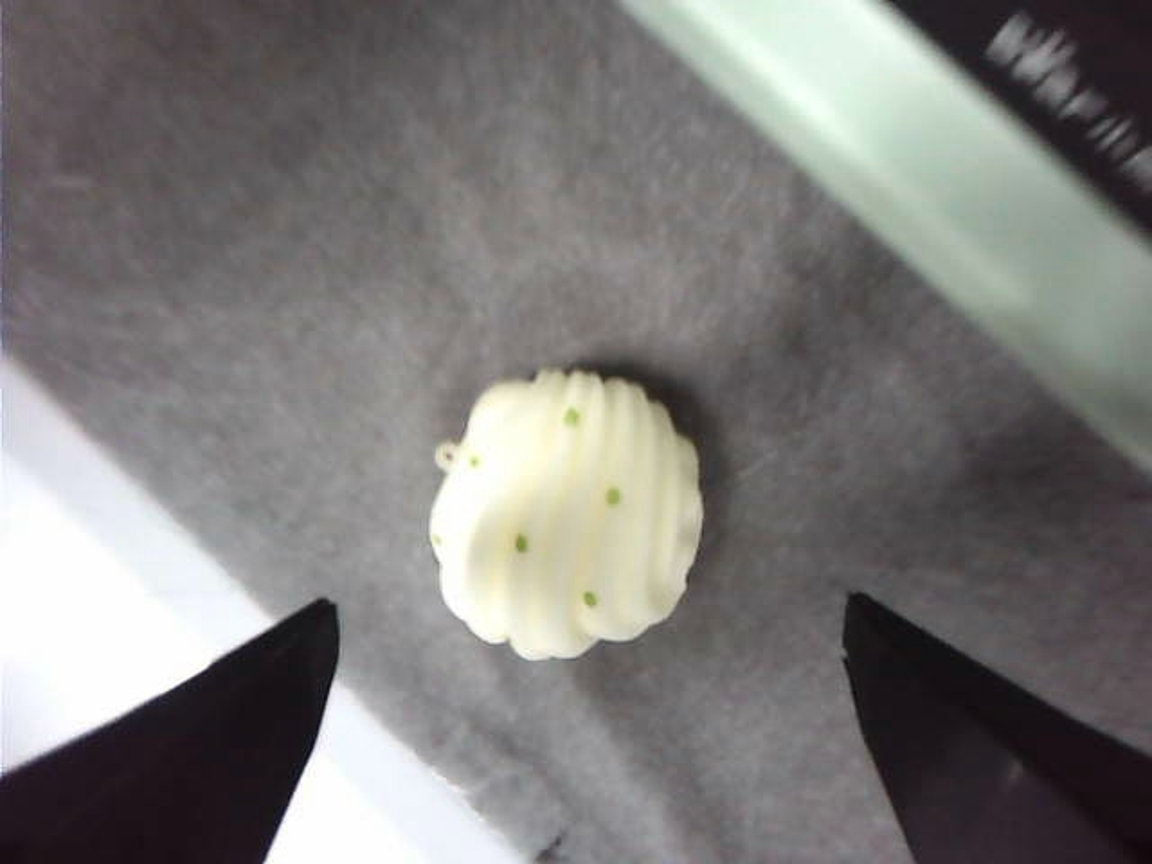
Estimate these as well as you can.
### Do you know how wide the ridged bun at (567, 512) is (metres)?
0.053m or so.

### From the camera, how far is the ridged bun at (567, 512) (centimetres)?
Estimated at 15.0cm.

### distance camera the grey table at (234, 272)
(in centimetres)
Around 18.1cm.

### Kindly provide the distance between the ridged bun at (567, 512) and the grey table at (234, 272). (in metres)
They're about 0.095m apart.

